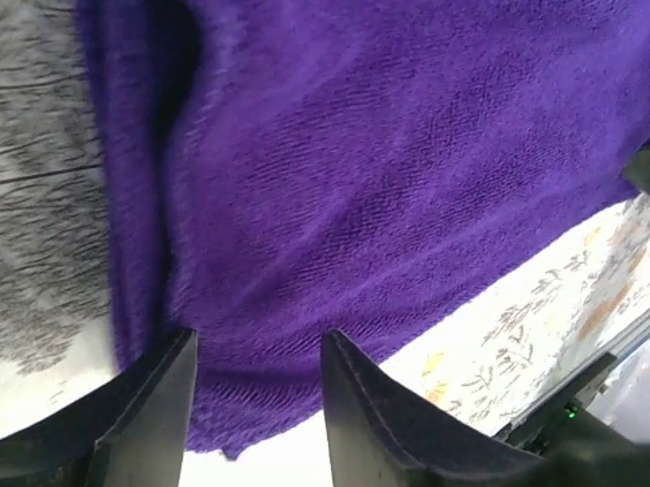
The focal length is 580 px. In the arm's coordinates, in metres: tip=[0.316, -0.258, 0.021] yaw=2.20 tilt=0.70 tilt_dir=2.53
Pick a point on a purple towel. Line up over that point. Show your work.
Purple towel: at (382, 94)
Spot straight below the gripper: (240, 324)
Error right in the image ≈ 0.042 m
Error up in the image ≈ 0.053 m
Image right, in the arm's axes = (cos(yaw), sin(yaw)) = (cos(2.20), sin(2.20)) = (-0.589, 0.808)
Image up, in the arm's axes = (-sin(yaw), cos(yaw)) = (-0.808, -0.589)
Move = error right · image right + error up · image up = 0.042 · (-0.589, 0.808) + 0.053 · (-0.808, -0.589) = (-0.068, 0.003) m
New position = tip + move = (0.316, -0.258) + (-0.068, 0.003) = (0.248, -0.255) m
Length of the move = √((-0.068)² + 0.003²) = 0.068 m
Lined up to begin with (within 0.02 m)? 0.068 ≥ 0.02, so no
